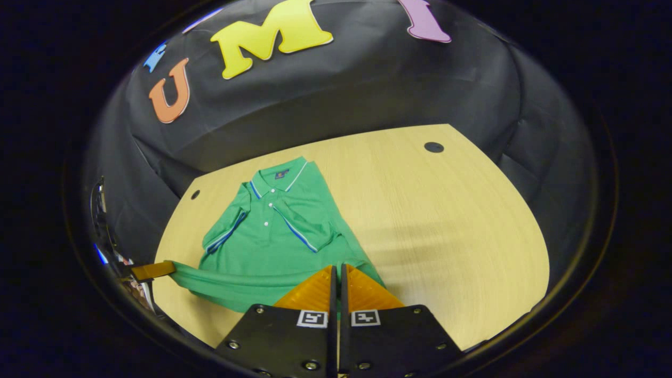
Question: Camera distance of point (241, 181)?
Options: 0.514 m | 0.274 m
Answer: 0.514 m

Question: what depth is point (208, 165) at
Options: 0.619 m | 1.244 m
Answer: 0.619 m

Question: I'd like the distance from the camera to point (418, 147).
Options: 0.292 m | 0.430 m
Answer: 0.430 m

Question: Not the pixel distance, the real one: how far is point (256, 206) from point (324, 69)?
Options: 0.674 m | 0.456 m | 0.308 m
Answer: 0.456 m

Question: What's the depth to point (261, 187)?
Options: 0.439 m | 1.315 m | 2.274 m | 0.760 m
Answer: 0.439 m

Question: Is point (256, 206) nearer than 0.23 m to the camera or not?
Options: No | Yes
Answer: No

